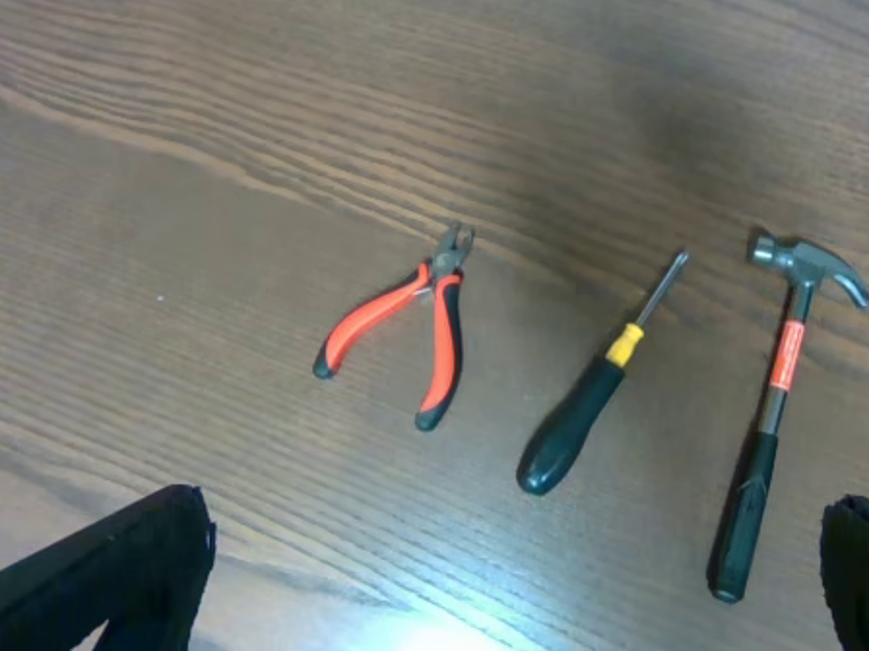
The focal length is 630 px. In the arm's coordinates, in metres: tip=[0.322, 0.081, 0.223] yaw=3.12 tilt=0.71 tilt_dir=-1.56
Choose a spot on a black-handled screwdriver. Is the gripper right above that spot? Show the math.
Black-handled screwdriver: pixel (555, 446)
Spot straight below the gripper: (529, 485)
Gap right in the picture ≈ 0.013 m
Gap up in the picture ≈ 0.019 m
Picture right, in the arm's axes = (cos(yaw), sin(yaw)) = (cos(3.12), sin(3.12)) = (-1.000, 0.022)
Picture up, in the arm's axes = (-sin(yaw), cos(yaw)) = (-0.022, -1.000)
Move = gap right × picture right + gap up × picture up = 0.013 × (-1.000, 0.022) + 0.019 × (-0.022, -1.000) = (-0.013, -0.019) m
Target = tip + move = (0.322, 0.081) + (-0.013, -0.019) = (0.309, 0.062) m
Length of the move = √((-0.013)² + (-0.019)²) = 0.023 m
Lined up (within 0.02 m)? 0.023 ≥ 0.02, so no
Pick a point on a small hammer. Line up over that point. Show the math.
Small hammer: pixel (809, 264)
Spot straight below the gripper: (529, 485)
Gap right in the picture ≈ 0.148 m
Gap up in the picture ≈ 0.113 m
Picture right, in the arm's axes = (cos(yaw), sin(yaw)) = (cos(3.12), sin(3.12)) = (-1.000, 0.022)
Picture up, in the arm's axes = (-sin(yaw), cos(yaw)) = (-0.022, -1.000)
Move = gap right × picture right + gap up × picture up = 0.148 × (-1.000, 0.022) + 0.113 × (-0.022, -1.000) = (-0.150, -0.110) m
Target = tip + move = (0.322, 0.081) + (-0.150, -0.110) = (0.172, -0.029) m
Length of the move = √((-0.150)² + (-0.110)²) = 0.186 m
Already lined up (within 0.02 m)? 0.186 ≥ 0.02, so no
